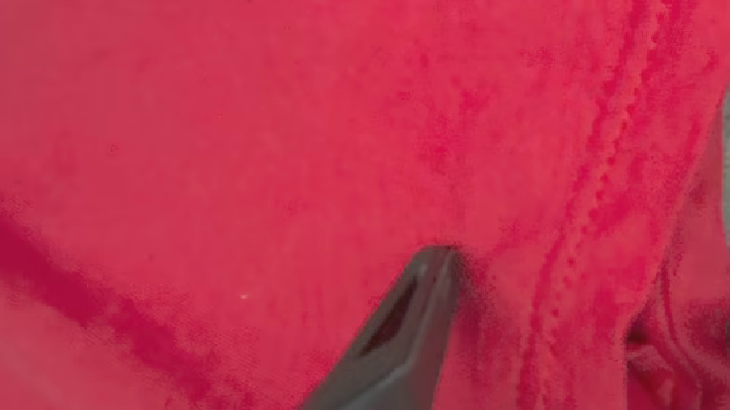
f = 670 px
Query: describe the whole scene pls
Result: Pinkish-red cloth fills nearly the whole view, with a line of stitching on the right and a darker band or crease at the lower left. A dark grey gripper finger reaches in from the bottom. The cloth bunches into folds at the lower right, and a bit of greyish background shows at the right edge.
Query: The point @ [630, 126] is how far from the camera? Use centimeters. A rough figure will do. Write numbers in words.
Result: Nine centimetres
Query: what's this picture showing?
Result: A close-up of pinkish-red fabric with a stitched seam, with a dark gripper finger tip in front of it.
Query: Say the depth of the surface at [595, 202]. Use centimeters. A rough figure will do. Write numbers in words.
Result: Ten centimetres
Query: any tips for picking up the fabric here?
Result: Pinch a raised fold and lift gently so the soft cloth doesn't slip or snag.
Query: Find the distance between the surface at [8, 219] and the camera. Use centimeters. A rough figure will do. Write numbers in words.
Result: Eighteen centimetres
